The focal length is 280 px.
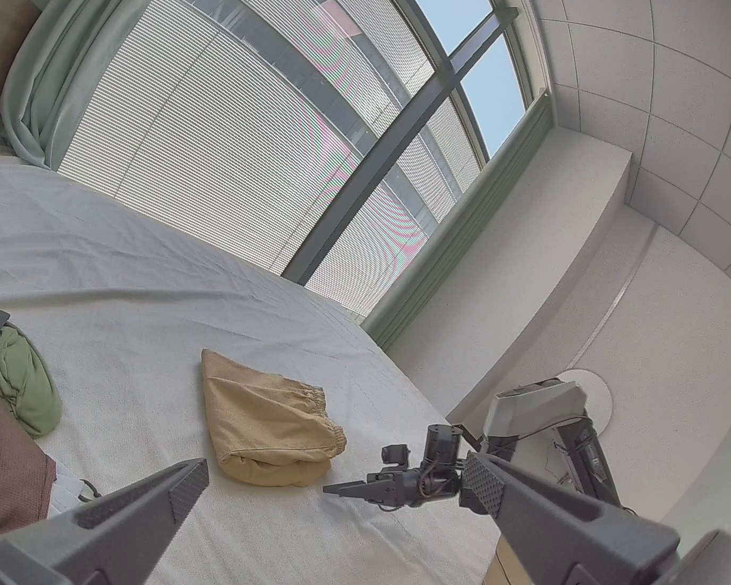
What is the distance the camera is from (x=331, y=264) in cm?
174.4

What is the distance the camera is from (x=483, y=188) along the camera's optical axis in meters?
2.085

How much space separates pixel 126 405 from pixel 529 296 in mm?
2341

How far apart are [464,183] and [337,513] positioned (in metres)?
2.366

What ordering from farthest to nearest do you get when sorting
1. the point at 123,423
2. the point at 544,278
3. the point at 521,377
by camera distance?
the point at 521,377 → the point at 544,278 → the point at 123,423

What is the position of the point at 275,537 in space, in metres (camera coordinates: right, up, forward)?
(-0.106, -0.312, 0.256)

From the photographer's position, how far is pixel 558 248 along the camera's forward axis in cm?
197.2

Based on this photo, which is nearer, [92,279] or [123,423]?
[123,423]

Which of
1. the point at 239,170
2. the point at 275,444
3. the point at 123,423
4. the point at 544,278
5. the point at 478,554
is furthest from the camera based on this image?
the point at 544,278

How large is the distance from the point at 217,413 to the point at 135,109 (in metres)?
1.162

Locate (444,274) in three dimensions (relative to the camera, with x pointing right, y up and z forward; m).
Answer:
(0.670, 0.154, 2.316)

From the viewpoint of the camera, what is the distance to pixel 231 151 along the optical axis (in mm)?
1082

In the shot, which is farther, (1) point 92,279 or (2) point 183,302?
(2) point 183,302

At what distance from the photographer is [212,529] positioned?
21.2 centimetres

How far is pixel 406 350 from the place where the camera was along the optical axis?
7.567ft

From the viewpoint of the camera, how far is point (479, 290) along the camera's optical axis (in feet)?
7.149

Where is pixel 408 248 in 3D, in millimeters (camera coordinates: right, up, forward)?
(325, 332, 2097)

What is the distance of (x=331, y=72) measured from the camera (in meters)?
1.169

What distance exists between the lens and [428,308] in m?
2.334

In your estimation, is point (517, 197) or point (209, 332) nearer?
point (209, 332)

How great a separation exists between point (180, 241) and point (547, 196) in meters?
2.639

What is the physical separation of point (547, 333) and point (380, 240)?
1.851m

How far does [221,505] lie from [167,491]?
305 mm
